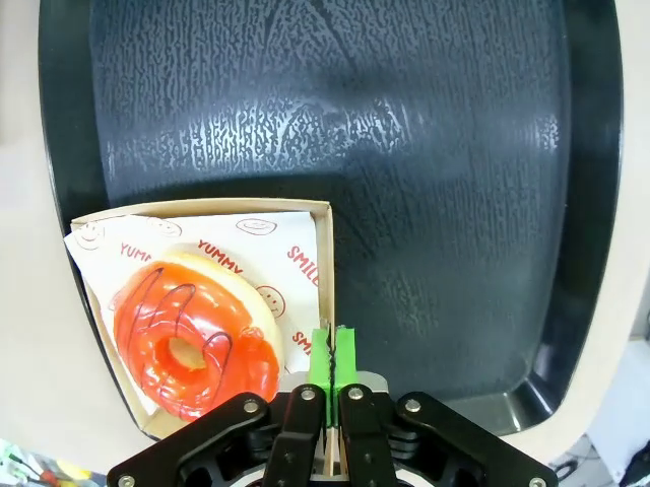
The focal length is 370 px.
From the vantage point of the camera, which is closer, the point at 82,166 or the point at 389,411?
the point at 389,411

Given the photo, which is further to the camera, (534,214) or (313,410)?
(534,214)

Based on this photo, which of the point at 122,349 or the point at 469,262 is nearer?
the point at 122,349

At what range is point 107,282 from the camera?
0.526ft

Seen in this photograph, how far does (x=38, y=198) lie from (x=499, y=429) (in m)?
0.338

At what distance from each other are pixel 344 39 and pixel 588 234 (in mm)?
162

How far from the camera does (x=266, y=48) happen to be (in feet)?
0.487

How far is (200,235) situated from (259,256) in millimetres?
28

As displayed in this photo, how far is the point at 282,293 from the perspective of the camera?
0.165 metres

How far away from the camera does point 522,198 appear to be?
0.571ft

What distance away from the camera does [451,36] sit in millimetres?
146

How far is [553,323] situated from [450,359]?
70mm

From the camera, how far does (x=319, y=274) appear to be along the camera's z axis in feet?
0.525

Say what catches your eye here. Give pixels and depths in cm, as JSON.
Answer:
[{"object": "glossy red donut", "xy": [192, 335], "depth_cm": 15.4}, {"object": "black tray", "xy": [426, 151], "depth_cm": 16.6}]

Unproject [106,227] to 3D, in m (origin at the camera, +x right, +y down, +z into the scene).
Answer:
(-0.101, -0.011, 0.149)

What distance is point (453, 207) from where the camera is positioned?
17.6 cm

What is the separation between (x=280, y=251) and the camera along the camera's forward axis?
0.156 metres

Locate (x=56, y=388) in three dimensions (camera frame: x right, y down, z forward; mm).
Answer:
(-231, 117, 241)
